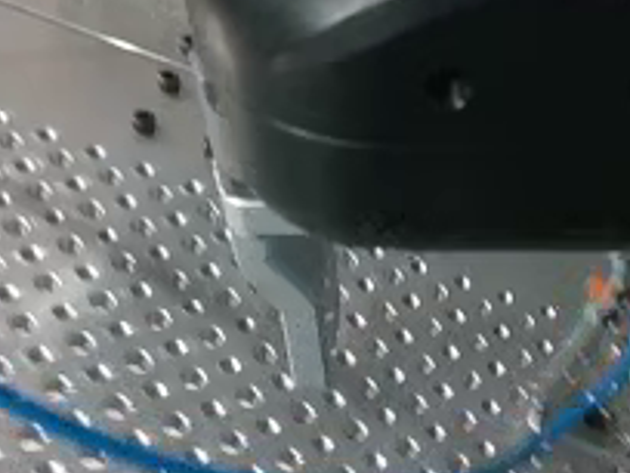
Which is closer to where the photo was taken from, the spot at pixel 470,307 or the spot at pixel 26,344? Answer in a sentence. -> Between the spot at pixel 470,307 and the spot at pixel 26,344, the one more in the foreground is the spot at pixel 26,344.
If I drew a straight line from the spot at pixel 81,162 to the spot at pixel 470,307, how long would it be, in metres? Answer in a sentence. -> Taking depth into account, the spot at pixel 81,162 and the spot at pixel 470,307 are 0.170 m apart.
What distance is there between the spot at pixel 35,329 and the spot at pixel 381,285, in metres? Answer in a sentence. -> The spot at pixel 381,285 lies at a distance from the spot at pixel 35,329 of about 0.135 m.
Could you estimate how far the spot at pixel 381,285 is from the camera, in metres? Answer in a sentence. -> From where the picture was taken, the spot at pixel 381,285 is about 0.391 m away.
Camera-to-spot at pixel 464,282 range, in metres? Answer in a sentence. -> The spot at pixel 464,282 appears at a camera distance of 0.404 m.
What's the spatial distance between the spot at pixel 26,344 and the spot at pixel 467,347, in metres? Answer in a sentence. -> The distance separating the spot at pixel 26,344 and the spot at pixel 467,347 is roughly 0.167 m.
